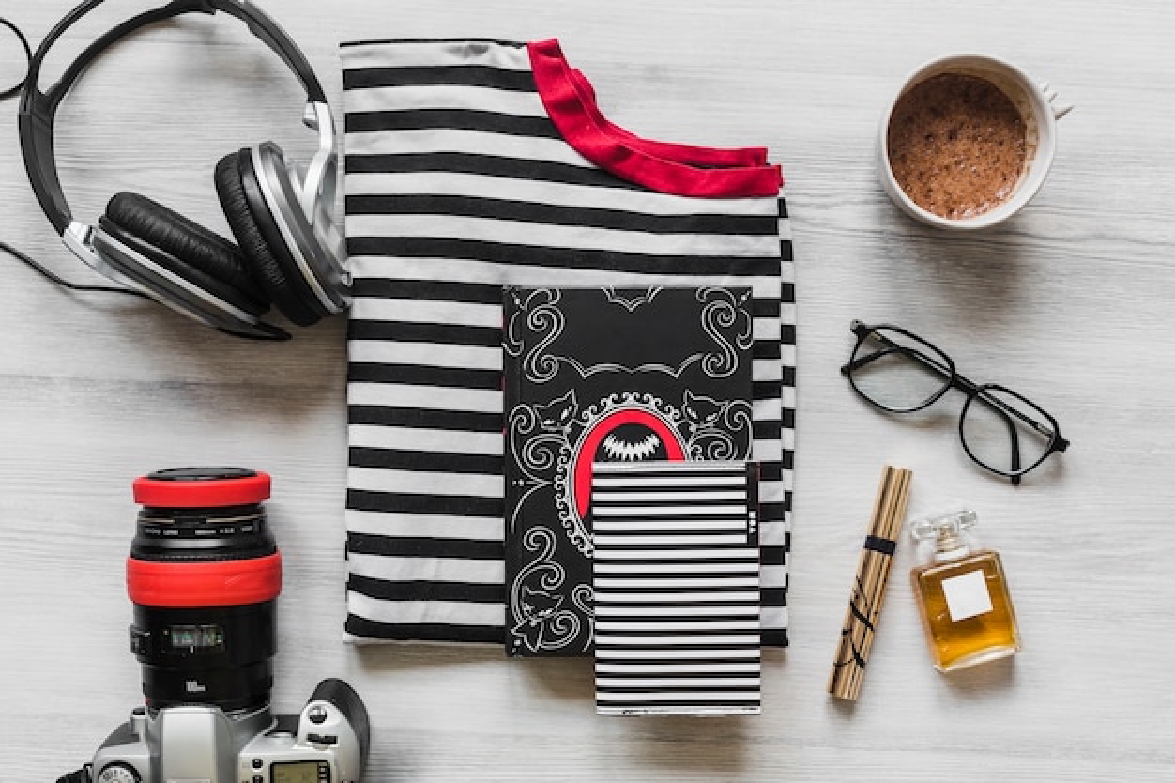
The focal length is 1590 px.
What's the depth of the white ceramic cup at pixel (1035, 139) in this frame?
about 846 millimeters
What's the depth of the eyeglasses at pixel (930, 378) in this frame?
about 882 millimeters
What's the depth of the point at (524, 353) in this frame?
about 844 millimeters
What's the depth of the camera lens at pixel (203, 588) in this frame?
about 794 millimeters
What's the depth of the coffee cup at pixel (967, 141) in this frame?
about 848 millimeters
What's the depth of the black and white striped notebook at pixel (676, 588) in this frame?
about 843 millimeters
